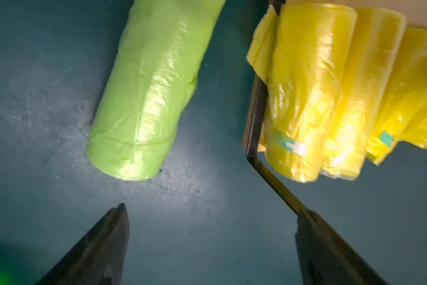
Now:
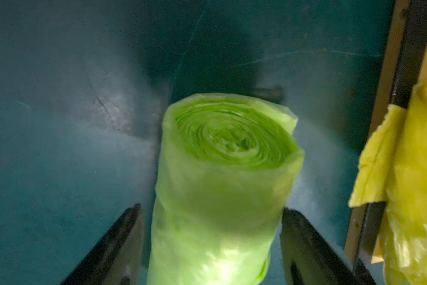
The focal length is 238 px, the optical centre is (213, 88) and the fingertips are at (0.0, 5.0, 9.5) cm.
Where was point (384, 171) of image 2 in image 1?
[267, 58]
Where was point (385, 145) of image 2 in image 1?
[268, 38]
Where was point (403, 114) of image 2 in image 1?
[277, 18]
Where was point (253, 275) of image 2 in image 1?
[189, 77]
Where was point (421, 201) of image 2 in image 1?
[282, 62]
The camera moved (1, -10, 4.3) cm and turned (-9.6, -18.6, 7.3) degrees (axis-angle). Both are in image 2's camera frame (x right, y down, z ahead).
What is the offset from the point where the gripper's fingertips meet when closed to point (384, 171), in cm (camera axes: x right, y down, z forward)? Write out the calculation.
In image 1: (267, 58)
Lens distortion: small
Without the rotation = (267, 58) rotated by (9.6, 18.6, -7.3) degrees = (354, -5)
Shift in y = -5 − 171 = -176 px
Pixels from centre = -5 − 88 = -93 px
Depth = (focal length × move down − pixels from centre × move ahead) ÷ shift = (238 × (-10) − (-93) × 4.3) ÷ (-176) = (-2380 − (-399.9)) ÷ (-176) = -1980.1 ÷ (-176) = 11.3 cm
Right of the camera ≈ 8.2 cm
Down from the camera ≈ 3.6 cm
Offset = (right, down, depth) − fingertips = (8.2, 3.6, 11.3) − (0.0, 5.0, 9.5) = (8.2, -1.4, 1.8) cm
If I closed now, would that point be between the fingertips? no
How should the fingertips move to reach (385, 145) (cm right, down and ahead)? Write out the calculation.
In image 1: (268, 38)
Lens distortion: small
Without the rotation = (268, 38) rotated by (9.6, 18.6, -7.3) degrees = (354, -30)
Shift in y = -30 − 145 = -175 px
Pixels from centre = -30 − 88 = -118 px
Depth = (focal length × move down − pixels from centre × move ahead) ÷ shift = (238 × (-10) − (-118) × 4.3) ÷ (-175) = (-2380 − (-507.4)) ÷ (-175) = -1872.6 ÷ (-175) = 10.7 cm
Right of the camera ≈ 7.7 cm
Down from the camera ≈ 2.4 cm
Offset = (right, down, depth) − fingertips = (7.7, 2.4, 10.7) − (0.0, 5.0, 9.5) = (7.7, -2.6, 1.2) cm
If I closed now, would that point be between the fingertips? no
